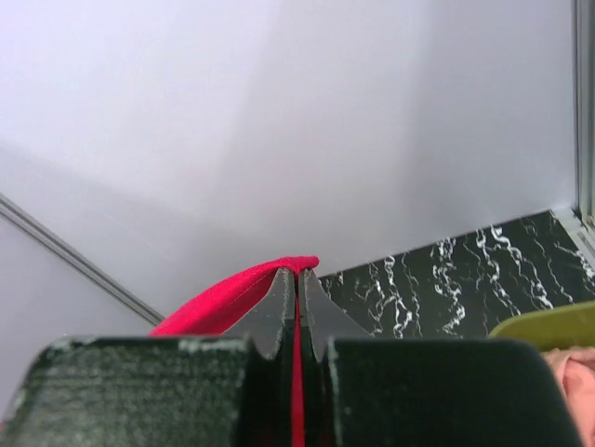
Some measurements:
Prompt: What's the camera depth reading for point (480, 115) (inches)?
Response: 26.3

Prompt: What's the as-the-crow-flies distance from point (179, 258) to point (463, 167) (inches)?
Response: 28.8

Prompt: Say which is more distant from the camera: point (64, 193) or point (384, 64).
Response: point (64, 193)

Prompt: Depth comparison between point (418, 102) and point (179, 258): which is farther?
Response: point (179, 258)

Prompt: What is the true 3D distance from point (418, 102) to point (480, 115) (inches)?
Response: 4.7

Prompt: Give me the direct distance from point (576, 385) to point (384, 64). Give it in inches.
Response: 21.6

Prompt: What's the camera's distance to point (463, 167) (inches)?
Response: 29.5

Prompt: Say the depth of point (576, 385). Give it in inches.
Response: 18.8

